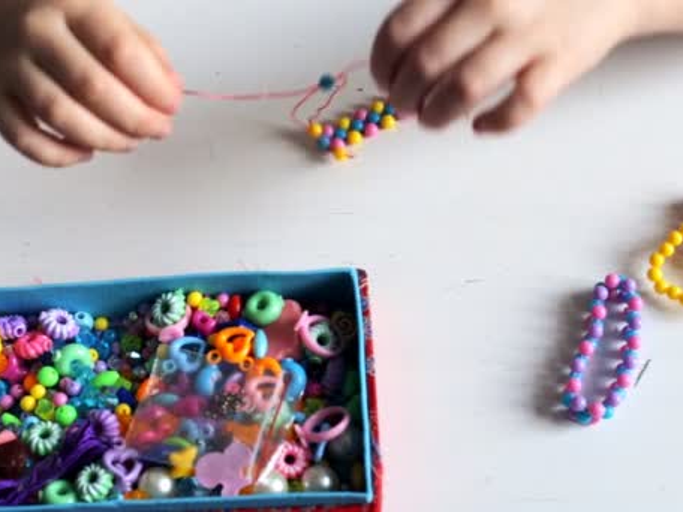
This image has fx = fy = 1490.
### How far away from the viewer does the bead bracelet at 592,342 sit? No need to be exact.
It's about 59 centimetres away.

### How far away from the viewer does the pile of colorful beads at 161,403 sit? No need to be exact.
It's about 58 centimetres away.

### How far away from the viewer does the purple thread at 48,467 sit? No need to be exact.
It's about 57 centimetres away.

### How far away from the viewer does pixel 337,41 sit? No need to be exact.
It's about 64 centimetres away.

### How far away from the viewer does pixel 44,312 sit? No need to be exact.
It's about 60 centimetres away.

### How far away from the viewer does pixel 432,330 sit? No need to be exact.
It's about 59 centimetres away.

